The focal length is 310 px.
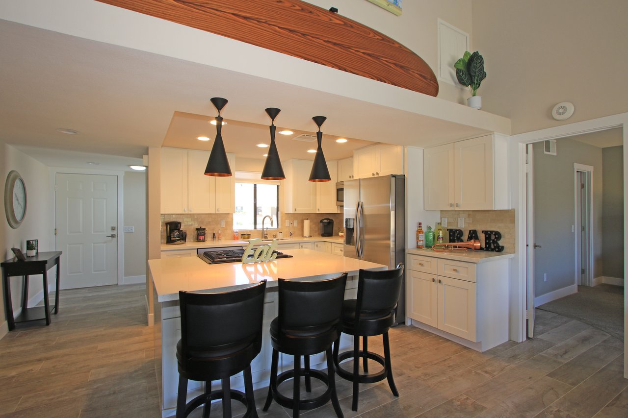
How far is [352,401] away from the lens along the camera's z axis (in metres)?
2.22

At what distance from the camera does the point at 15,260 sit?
3654mm

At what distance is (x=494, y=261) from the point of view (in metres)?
3.12

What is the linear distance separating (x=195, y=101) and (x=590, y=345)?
13.9 feet

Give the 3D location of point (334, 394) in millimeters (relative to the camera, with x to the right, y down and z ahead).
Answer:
(135, 1202, 2029)

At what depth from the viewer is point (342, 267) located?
2.52 m

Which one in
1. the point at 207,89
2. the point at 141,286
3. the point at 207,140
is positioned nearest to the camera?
the point at 207,89

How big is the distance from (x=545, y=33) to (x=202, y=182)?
14.5 feet

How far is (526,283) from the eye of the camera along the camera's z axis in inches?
129

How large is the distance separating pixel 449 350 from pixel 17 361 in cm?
403

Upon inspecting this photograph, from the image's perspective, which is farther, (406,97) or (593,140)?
(593,140)

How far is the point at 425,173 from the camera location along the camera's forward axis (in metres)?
3.88

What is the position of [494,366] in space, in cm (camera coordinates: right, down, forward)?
(157, 137, 272)

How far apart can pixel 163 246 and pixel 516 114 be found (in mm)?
4431

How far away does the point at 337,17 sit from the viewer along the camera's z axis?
2350 mm

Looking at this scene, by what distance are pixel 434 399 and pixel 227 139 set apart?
11.7 feet

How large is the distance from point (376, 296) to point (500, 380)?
138cm

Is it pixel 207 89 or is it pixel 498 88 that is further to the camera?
pixel 498 88

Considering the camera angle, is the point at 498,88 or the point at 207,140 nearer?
the point at 498,88

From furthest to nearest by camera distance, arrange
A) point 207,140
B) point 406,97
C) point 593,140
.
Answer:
point 593,140 > point 207,140 > point 406,97

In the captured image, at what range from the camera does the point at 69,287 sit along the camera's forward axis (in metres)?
5.61

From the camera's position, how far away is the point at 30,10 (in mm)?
1304

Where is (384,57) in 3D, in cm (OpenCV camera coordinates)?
(58, -124, 256)
